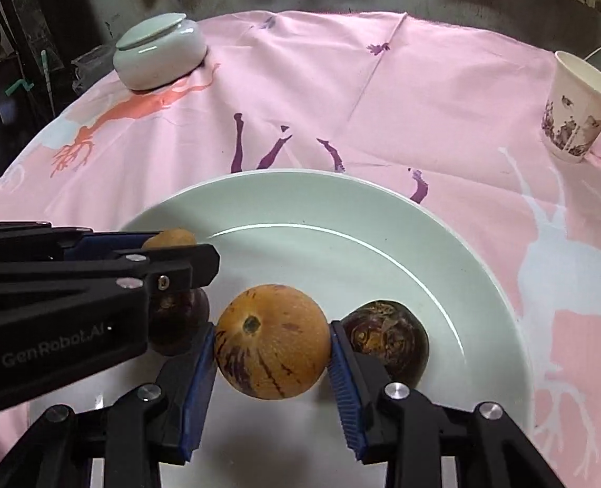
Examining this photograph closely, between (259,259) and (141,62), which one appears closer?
(259,259)

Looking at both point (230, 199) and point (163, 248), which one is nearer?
point (163, 248)

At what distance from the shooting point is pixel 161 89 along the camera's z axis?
14.63 inches

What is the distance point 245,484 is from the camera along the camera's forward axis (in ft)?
0.39

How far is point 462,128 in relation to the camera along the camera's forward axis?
0.25m

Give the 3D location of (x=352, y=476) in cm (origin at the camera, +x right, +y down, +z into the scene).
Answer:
(2.6, 10.4, 11.7)

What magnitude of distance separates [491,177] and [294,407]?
0.21m

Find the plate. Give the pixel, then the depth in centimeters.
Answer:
(384, 231), 16.9 centimeters

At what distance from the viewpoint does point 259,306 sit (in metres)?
0.11

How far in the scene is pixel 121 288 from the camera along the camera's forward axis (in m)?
0.06

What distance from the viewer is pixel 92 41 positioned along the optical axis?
1.09 meters

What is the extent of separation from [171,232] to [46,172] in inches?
12.52

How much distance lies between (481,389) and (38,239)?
0.663 feet

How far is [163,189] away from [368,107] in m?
0.20

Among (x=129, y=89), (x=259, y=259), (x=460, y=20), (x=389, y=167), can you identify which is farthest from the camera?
(x=460, y=20)

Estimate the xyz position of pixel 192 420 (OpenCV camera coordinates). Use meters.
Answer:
(-0.026, 0.044, 0.069)

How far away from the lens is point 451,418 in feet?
0.23

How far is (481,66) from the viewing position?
30.2cm
